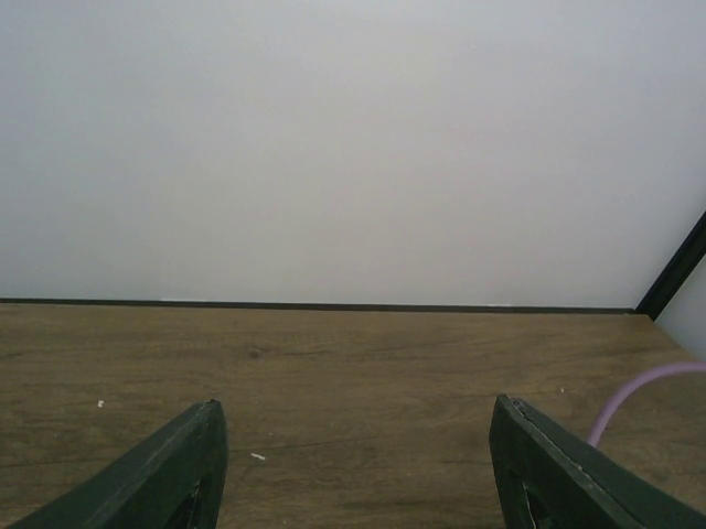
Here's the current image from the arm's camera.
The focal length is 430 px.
**What's the camera depth reading for the point at (205, 72)? A rough figure will do. Spell it out.**
Four hundred seventy-nine millimetres

**Tell me: the point at (201, 84) or the point at (392, 133), which is nearer the camera?**
The point at (201, 84)

**what depth is the point at (377, 95) at
A rough figure will do. Spell it out.**
Five hundred thirty-one millimetres

**How far off is the point at (243, 182) from whoever took this picture? A rough figure will do. Spell it out.**
Five hundred sixty-three millimetres

**Find the real distance, not the image one, between the point at (243, 182) and the point at (377, 95). A rough figure will do. Spell it out.**
Two hundred four millimetres

